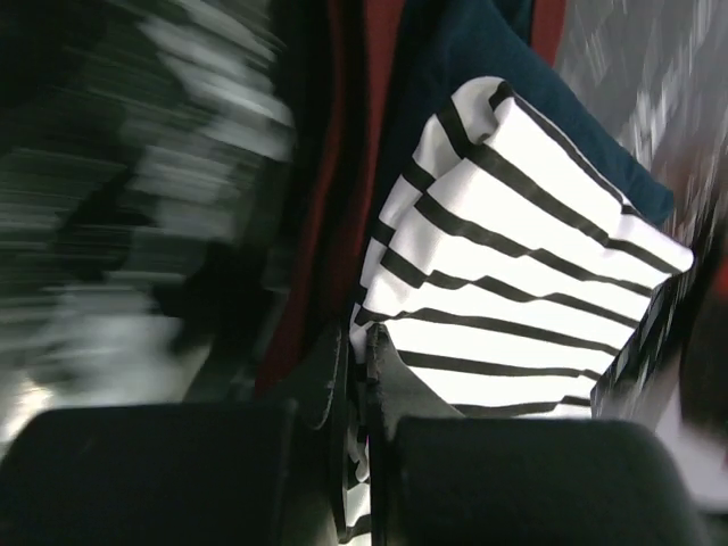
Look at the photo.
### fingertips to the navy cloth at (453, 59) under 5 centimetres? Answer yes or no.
no

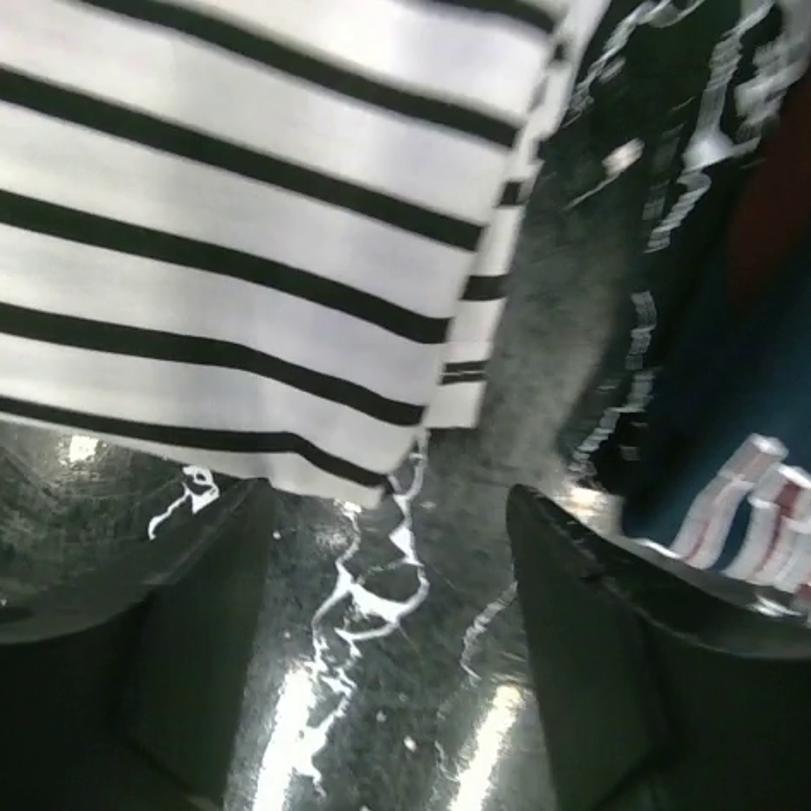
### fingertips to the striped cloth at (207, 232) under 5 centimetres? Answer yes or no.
no

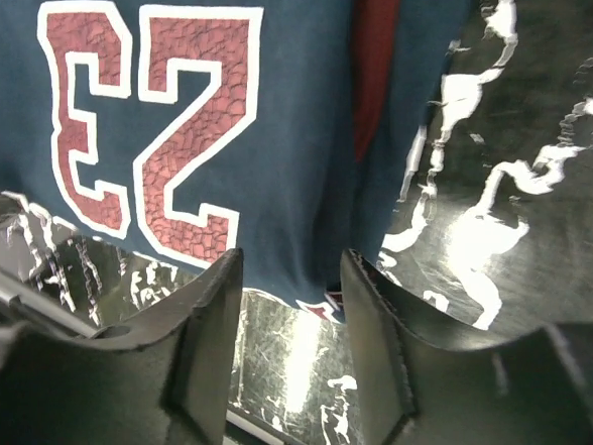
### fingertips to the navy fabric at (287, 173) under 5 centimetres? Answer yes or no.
yes

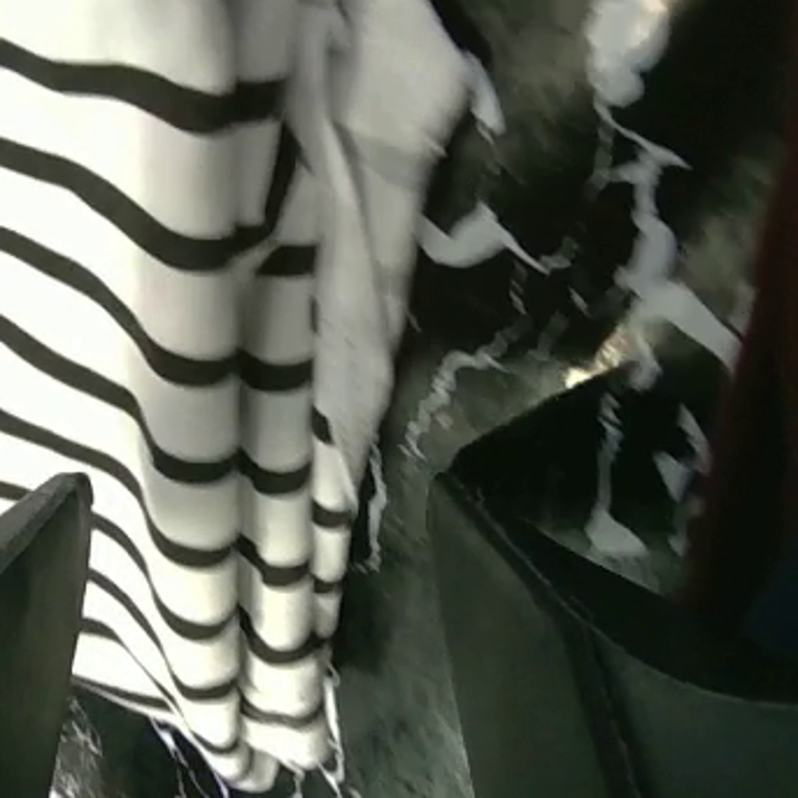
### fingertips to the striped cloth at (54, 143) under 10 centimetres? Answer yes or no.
yes

